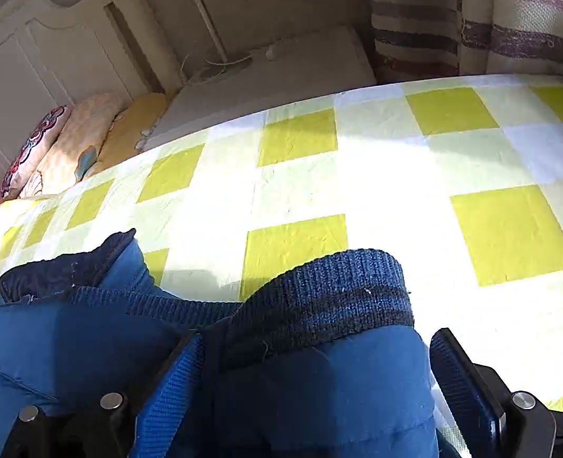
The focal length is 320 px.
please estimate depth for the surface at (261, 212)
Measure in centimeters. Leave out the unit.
20

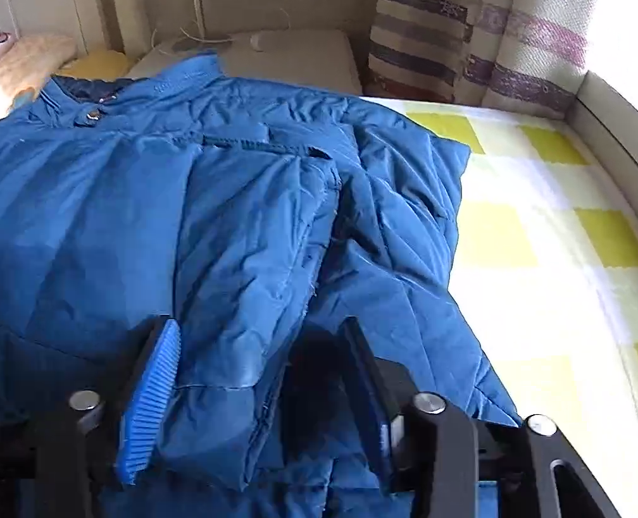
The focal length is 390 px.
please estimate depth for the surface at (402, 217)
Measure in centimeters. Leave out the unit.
17

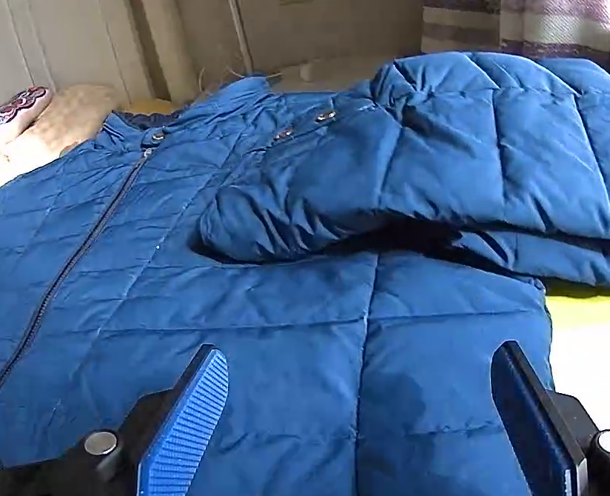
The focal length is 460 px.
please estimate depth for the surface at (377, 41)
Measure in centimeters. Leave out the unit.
104

